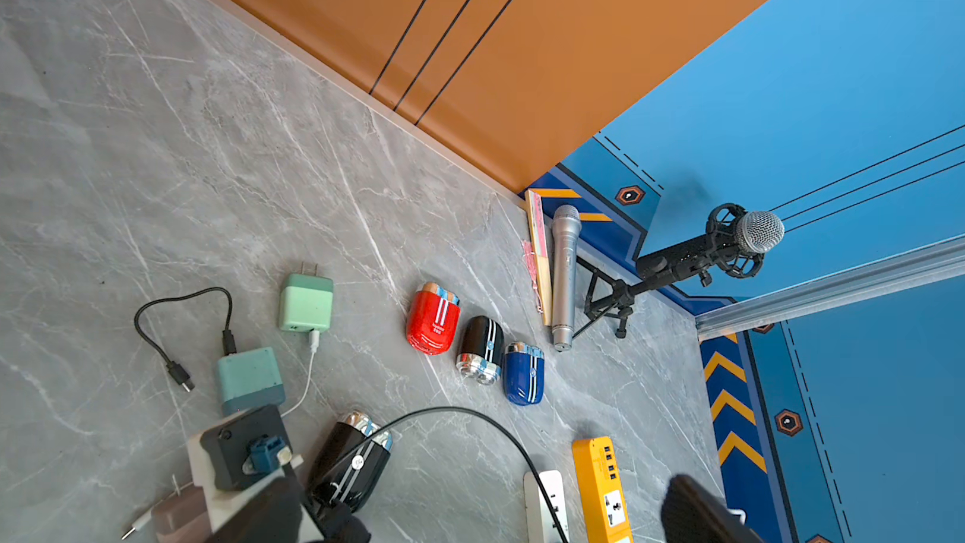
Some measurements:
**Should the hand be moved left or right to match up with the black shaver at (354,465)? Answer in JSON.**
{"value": "left"}

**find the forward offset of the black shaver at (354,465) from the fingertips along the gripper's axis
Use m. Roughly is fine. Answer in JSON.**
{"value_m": 0.17}

